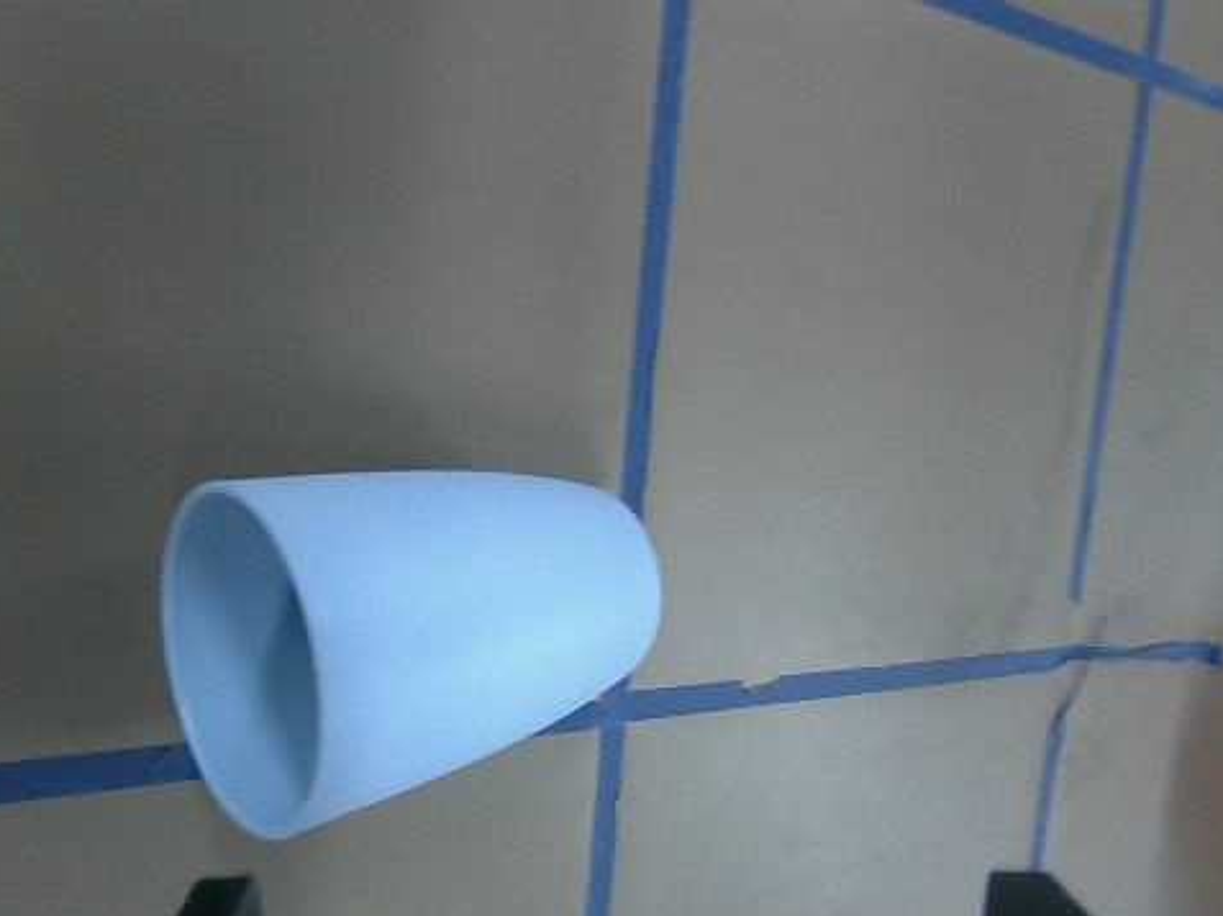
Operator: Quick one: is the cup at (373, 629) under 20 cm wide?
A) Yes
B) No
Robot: A
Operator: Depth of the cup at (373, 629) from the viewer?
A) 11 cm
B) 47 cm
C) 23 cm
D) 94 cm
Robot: C
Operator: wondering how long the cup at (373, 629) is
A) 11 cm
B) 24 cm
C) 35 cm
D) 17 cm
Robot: A
